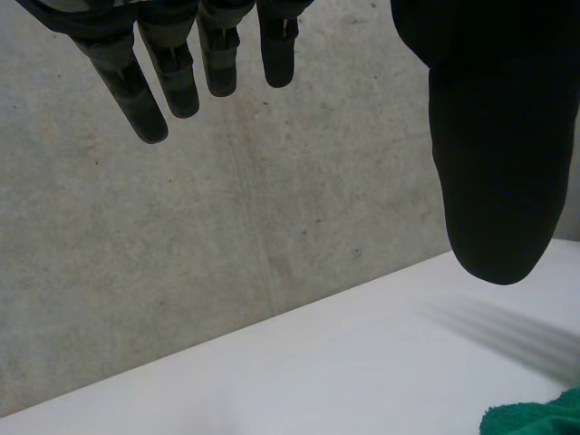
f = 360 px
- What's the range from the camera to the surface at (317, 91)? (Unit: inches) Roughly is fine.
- Around 29 in.
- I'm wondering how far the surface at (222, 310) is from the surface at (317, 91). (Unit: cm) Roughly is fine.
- Around 48 cm.
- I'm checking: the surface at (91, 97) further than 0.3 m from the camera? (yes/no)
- Yes.
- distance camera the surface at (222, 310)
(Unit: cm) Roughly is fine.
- Around 70 cm.
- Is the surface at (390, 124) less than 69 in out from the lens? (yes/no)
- Yes.
